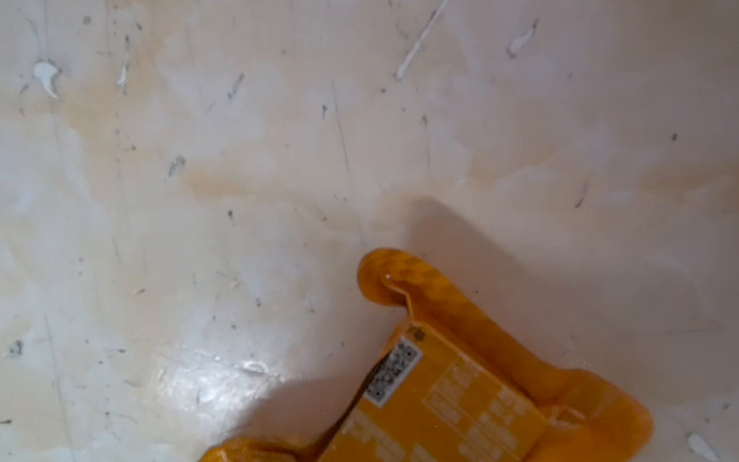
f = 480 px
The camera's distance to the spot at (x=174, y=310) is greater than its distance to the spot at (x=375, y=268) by 0.023 m.
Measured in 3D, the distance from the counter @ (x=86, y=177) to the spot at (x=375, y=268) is 0.074 m.
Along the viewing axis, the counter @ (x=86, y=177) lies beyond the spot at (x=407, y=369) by 0.026 m.
